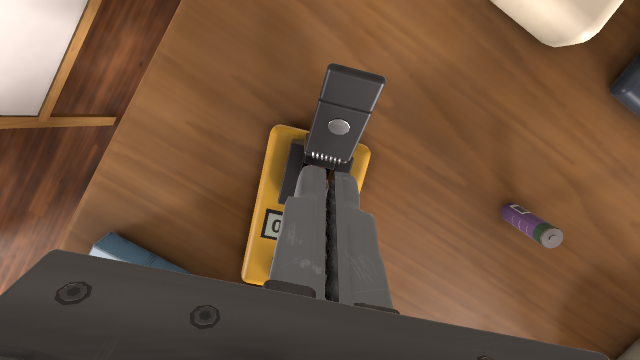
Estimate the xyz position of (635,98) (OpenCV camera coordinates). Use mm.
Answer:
(212, -55, 230)

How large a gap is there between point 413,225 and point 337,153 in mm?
125

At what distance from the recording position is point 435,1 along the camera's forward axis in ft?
0.73

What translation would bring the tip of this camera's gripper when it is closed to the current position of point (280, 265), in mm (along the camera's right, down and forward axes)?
(-12, 18, -64)

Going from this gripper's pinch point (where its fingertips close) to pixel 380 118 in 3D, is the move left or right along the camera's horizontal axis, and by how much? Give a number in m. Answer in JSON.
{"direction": "right", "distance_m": 0.041}

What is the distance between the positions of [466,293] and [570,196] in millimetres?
110

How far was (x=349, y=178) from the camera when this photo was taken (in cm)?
14.3

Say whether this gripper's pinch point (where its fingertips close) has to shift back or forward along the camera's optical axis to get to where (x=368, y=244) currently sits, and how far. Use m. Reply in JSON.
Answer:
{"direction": "back", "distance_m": 0.046}

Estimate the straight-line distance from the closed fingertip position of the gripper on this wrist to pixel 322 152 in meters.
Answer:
0.03

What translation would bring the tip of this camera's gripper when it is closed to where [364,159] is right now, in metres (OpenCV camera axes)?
(0.028, -0.018, 0.078)

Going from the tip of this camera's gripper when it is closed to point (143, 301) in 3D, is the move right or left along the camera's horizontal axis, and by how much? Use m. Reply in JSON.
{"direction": "left", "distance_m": 0.031}

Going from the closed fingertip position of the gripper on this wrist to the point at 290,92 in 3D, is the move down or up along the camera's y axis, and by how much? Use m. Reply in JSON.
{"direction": "up", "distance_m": 0.064}

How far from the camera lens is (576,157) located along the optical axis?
0.26 metres

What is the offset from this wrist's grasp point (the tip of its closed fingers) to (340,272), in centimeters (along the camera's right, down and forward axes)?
(0.3, 2.1, -6.0)

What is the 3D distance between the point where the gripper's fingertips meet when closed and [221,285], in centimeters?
9.4

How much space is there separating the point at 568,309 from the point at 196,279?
1.120 feet

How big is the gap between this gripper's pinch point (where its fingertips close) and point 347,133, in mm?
28

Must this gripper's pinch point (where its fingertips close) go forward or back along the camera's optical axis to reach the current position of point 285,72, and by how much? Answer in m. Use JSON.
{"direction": "forward", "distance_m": 0.080}

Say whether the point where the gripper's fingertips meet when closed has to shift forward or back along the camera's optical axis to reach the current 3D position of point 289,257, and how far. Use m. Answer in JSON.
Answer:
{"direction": "back", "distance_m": 0.061}

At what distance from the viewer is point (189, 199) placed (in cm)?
25.4
